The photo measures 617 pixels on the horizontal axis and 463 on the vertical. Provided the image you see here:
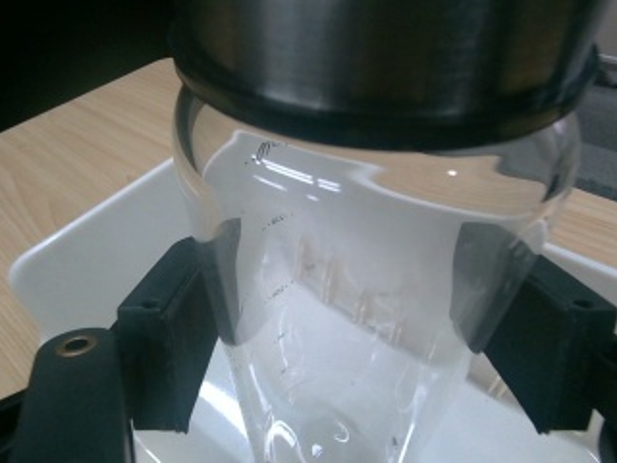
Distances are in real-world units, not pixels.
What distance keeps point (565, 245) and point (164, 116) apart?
1.166 feet

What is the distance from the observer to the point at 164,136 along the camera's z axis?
38.0 cm

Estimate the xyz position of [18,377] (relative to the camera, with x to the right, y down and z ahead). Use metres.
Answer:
(-0.153, 0.077, 0.220)

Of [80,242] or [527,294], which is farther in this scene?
[80,242]

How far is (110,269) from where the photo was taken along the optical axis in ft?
0.610

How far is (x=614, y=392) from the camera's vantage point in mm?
64

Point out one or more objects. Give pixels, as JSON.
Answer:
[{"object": "glass jar", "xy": [355, 290]}, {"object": "metal lid", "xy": [384, 58]}]

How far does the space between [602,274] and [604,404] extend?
0.092 m

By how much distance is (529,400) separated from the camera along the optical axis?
0.258 ft

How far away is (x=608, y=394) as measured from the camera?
65 mm

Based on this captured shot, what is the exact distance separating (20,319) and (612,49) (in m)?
1.506

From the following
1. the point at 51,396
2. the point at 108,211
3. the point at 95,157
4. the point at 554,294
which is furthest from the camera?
the point at 95,157

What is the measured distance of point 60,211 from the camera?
1.023ft

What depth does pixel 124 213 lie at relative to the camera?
0.181m

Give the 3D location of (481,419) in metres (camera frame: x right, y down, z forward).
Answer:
(0.080, 0.087, 0.194)

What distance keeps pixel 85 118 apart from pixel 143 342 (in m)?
0.410

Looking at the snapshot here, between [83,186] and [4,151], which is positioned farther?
[4,151]

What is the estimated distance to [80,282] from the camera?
0.571 feet
